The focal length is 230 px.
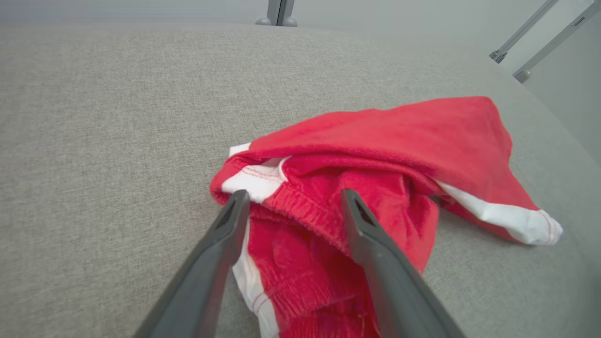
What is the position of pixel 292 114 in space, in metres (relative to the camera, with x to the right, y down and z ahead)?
(-0.007, -0.057, 0.204)

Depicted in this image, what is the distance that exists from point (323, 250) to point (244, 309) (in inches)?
2.10

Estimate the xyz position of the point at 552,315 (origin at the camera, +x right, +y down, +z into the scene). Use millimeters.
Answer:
(221, 120, 187)

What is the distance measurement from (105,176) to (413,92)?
313 mm

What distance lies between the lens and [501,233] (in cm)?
19.4

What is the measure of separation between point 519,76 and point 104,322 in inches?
53.00

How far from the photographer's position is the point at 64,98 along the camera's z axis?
15.7 cm

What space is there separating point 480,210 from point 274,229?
0.145 meters

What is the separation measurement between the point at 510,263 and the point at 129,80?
0.354 m

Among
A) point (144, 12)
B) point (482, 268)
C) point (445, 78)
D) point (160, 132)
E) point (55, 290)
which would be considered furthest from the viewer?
point (144, 12)

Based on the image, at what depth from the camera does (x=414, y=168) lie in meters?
0.130

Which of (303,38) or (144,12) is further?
(144,12)

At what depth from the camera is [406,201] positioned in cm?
12.7

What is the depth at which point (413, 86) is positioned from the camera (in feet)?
0.958

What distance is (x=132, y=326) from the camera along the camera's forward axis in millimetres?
104

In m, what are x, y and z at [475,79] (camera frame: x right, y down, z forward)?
(0.294, -0.168, 0.378)

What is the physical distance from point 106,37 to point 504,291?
0.414 metres

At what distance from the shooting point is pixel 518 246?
205mm

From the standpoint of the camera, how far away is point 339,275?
0.111m

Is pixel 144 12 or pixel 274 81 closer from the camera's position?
pixel 274 81

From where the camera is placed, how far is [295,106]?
21.0 centimetres

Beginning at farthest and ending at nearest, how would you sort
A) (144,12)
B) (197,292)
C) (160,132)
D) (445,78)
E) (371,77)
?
(144,12), (445,78), (371,77), (160,132), (197,292)

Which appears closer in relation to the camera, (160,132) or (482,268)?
(160,132)
